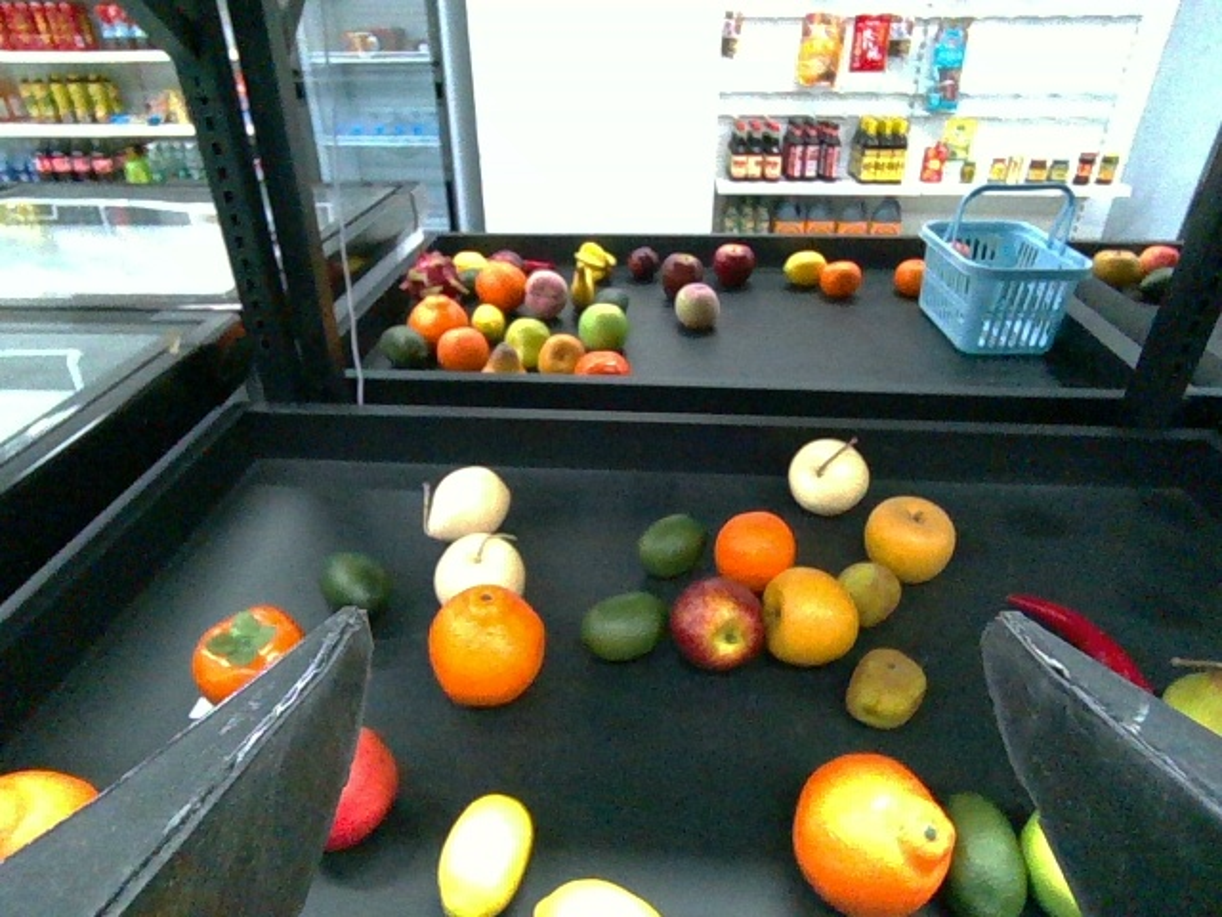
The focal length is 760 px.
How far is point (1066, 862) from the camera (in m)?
0.089
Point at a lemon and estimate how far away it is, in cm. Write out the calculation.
Location: (485, 854)
Opposite edges: (440, 854), (531, 854)
Apparent size = 531 - 440 = 91 px
True size ~ 6.1 cm
Depth = focal length * true size / apparent size = 760 * 6.1 / 91 = 50.9 cm
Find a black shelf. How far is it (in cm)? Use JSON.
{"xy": [669, 774], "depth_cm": 59.5}
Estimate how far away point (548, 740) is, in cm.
62.4
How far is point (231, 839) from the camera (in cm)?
7.0
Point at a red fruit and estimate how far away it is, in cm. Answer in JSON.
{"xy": [363, 788], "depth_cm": 52.1}
